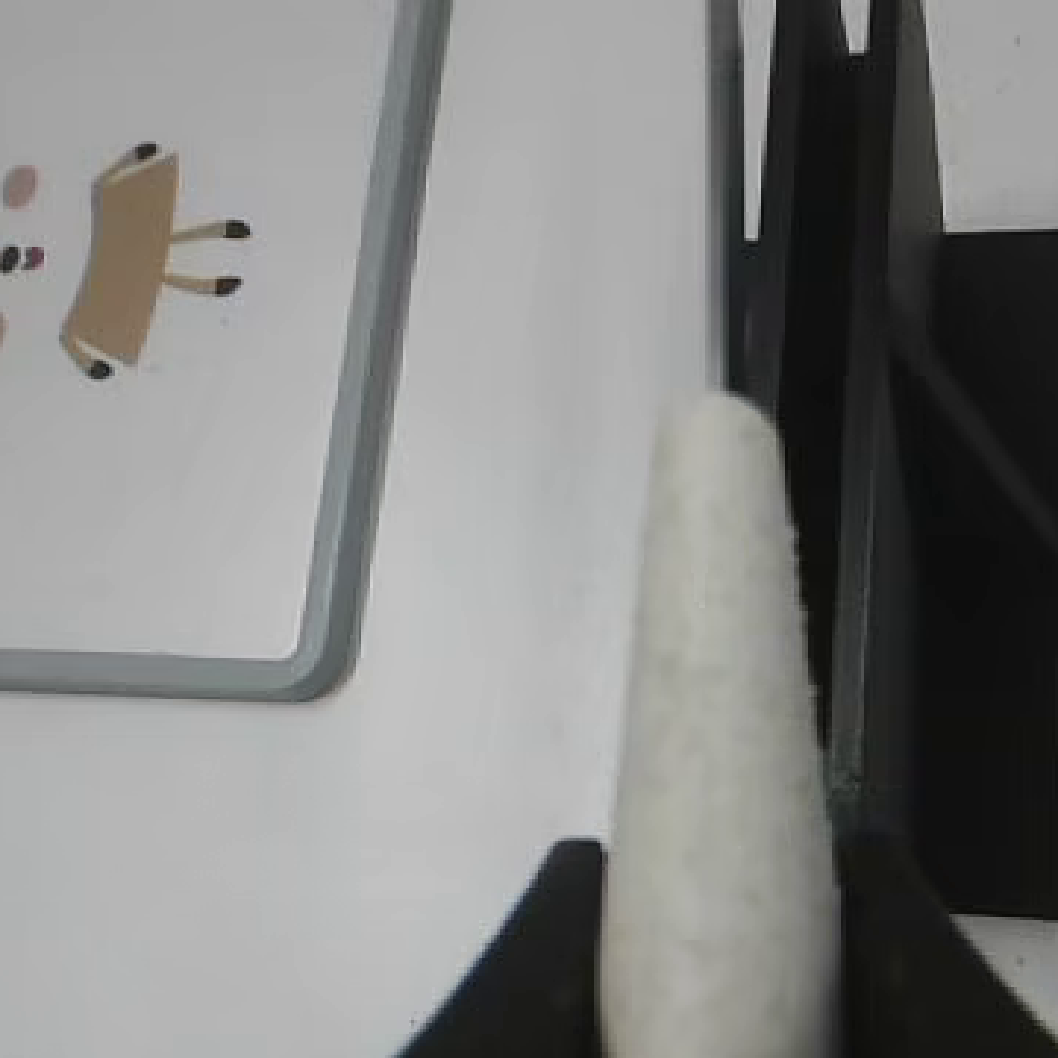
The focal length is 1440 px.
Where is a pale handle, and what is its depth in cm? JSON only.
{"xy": [724, 853], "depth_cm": 9.8}
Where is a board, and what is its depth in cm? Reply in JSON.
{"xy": [242, 445], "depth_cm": 35.7}
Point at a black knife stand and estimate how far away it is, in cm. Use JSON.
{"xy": [897, 445], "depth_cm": 22.5}
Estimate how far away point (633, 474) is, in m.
0.343
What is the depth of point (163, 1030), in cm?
33.2
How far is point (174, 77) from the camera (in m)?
0.386
